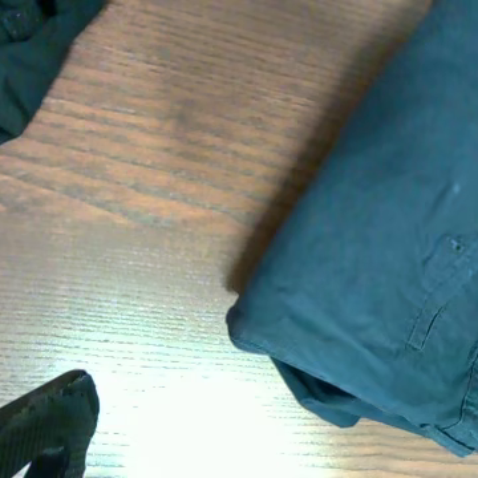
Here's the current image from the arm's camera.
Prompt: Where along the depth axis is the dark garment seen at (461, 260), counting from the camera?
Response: 28.8 cm

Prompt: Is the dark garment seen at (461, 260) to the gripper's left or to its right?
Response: Right

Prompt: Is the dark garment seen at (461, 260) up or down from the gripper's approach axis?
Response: Down

